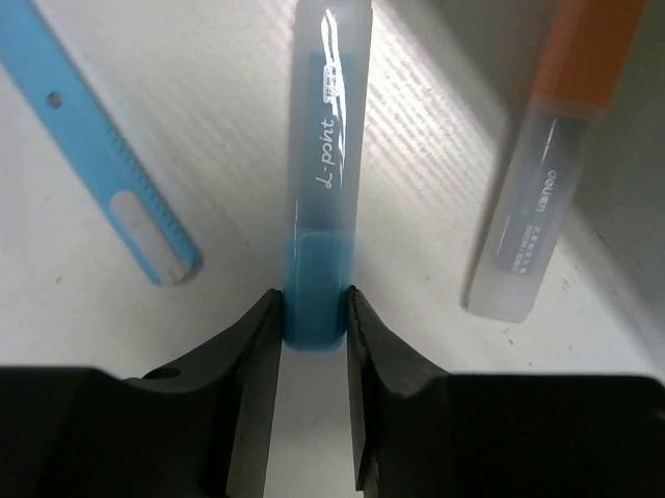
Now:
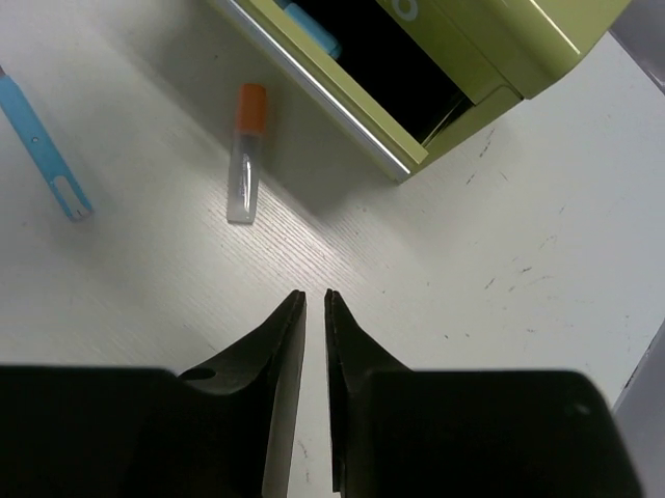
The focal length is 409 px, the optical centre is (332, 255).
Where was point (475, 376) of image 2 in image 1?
on the gripper
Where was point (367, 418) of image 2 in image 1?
on the gripper
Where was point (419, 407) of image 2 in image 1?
on the gripper
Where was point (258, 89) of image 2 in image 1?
out of view
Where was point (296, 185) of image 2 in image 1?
[629, 236]
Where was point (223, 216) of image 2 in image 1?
[456, 294]
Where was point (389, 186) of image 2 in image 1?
out of view
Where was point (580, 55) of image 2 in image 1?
out of view
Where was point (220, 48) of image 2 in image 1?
out of view
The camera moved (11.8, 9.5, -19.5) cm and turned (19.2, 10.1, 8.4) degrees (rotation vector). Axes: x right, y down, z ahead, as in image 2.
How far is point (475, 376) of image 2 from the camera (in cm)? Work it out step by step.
In image 1: it moves with the camera, so can't triangulate
Depth: about 3.4 cm
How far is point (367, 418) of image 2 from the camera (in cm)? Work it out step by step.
In image 1: it moves with the camera, so can't triangulate
Depth: about 3.9 cm
